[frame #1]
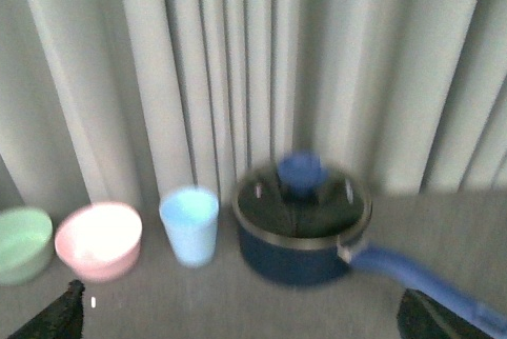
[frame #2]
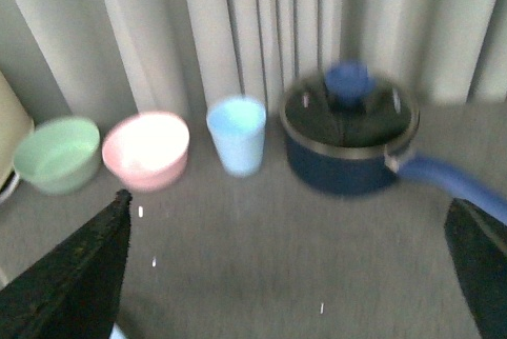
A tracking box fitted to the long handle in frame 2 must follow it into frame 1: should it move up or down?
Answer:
Down
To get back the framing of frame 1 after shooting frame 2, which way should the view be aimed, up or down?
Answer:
Up
